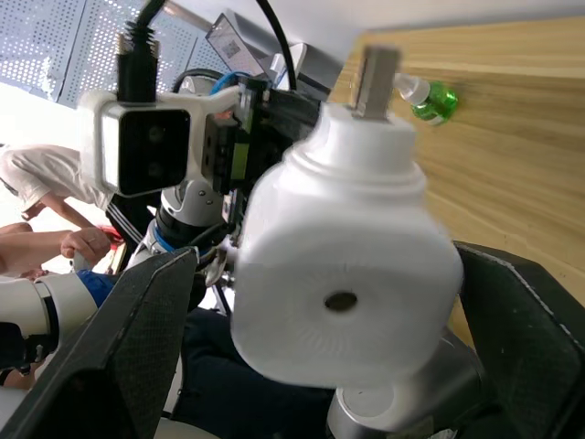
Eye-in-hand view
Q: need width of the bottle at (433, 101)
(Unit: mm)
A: Roughly 40 mm.
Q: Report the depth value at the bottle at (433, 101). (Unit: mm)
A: Roughly 388 mm.
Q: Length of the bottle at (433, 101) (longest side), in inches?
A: Roughly 2.4 in.
